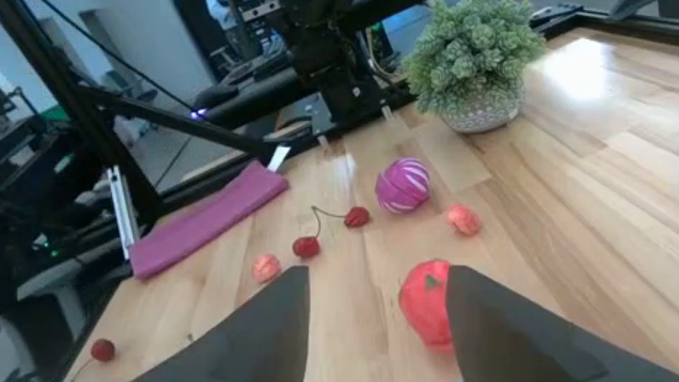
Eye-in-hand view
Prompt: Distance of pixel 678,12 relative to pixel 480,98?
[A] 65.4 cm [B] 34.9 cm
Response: B

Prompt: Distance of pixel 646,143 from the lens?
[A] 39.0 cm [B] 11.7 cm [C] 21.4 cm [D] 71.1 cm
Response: A

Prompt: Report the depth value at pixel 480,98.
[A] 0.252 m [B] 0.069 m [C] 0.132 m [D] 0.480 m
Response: D

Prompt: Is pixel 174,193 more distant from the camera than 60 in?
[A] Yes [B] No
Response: B

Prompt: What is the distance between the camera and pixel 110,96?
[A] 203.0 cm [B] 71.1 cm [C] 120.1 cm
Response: B

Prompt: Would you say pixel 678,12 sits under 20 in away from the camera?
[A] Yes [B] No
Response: B

